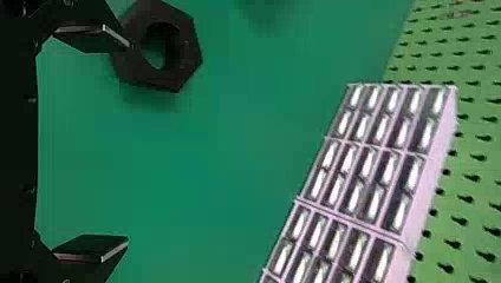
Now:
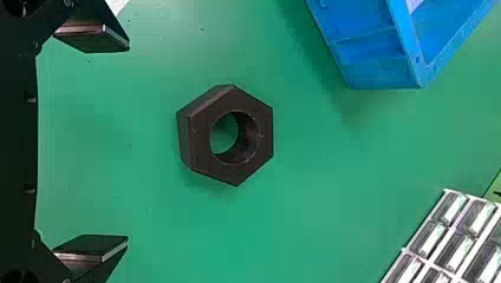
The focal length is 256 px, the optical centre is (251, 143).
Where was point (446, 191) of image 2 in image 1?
[349, 85]
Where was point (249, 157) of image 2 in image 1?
[180, 64]
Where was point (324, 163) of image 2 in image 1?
[248, 71]
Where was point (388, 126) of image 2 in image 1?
[296, 33]
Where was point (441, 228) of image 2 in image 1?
[349, 113]
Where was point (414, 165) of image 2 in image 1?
[322, 66]
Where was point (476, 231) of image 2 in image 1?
[371, 108]
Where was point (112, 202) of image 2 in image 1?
[62, 129]
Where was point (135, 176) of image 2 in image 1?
[76, 101]
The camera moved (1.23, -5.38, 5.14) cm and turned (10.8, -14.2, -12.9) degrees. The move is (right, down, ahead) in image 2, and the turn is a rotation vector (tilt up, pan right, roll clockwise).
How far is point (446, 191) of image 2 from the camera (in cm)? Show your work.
In image 1: (349, 85)
Lens distortion: small
Corrected for the turn = (349, 85) rotated by (-10.8, 14.2, 12.9) degrees = (435, 163)
Disparity in y = 163 - 191 = -28 px
Pixels from centre = 163 - 143 = 20 px
Depth = (focal length * move down - pixels from centre * move ahead) / disparity = (256 * (-5.38) - 20 * 5.14) / (-28) = (-1377.28 - 102.8) / (-28) = -1480.08 / (-28) = 52.9 cm
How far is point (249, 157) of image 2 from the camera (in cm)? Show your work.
In image 1: (180, 64)
Lens distortion: small
Corrected for the turn = (180, 64) rotated by (-10.8, 14.2, 12.9) degrees = (259, 110)
Disparity in y = 110 - 157 = -47 px
Pixels from centre = 110 - 143 = -33 px
Depth = (focal length * move down - pixels from centre * move ahead) / disparity = (256 * (-5.38) - (-33) * 5.14) / (-47) = (-1377.28 - (-169.62)) / (-47) = -1207.66 / (-47) = 25.7 cm
